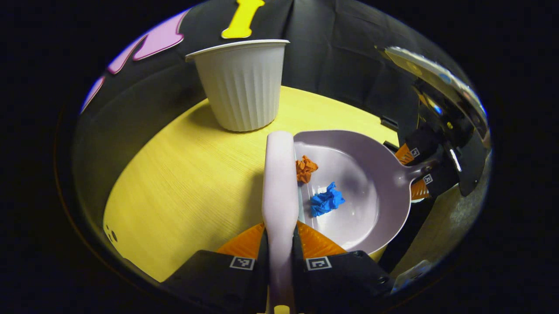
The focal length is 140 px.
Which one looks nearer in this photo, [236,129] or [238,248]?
[238,248]

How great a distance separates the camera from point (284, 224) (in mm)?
106

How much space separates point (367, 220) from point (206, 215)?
292 millimetres

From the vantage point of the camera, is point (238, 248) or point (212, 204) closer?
point (238, 248)

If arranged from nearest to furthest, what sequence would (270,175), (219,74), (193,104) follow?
(270,175), (219,74), (193,104)

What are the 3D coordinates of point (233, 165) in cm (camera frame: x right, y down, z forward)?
(-9.9, 1.6, 28.8)

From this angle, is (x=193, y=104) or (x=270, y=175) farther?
(x=193, y=104)

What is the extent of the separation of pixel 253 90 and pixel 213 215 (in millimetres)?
290

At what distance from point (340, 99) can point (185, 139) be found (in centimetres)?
70.3

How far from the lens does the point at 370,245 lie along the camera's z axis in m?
0.137

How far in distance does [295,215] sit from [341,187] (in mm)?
146

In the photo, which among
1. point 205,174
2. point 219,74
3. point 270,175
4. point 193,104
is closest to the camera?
point 270,175

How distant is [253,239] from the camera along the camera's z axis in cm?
9.9

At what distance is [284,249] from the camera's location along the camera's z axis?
0.306ft

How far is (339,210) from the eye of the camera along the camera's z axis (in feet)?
0.662

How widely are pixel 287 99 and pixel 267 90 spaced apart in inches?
8.47

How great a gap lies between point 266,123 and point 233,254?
33.6 centimetres

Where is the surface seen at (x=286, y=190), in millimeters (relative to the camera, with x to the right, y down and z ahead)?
(6, 31, 121)

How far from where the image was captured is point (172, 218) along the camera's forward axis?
20.9 cm

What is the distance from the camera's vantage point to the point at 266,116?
33.7 cm

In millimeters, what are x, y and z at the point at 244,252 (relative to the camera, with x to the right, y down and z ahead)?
(-25, 76, 77)

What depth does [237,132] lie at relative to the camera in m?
0.350

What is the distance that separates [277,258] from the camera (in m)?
0.087
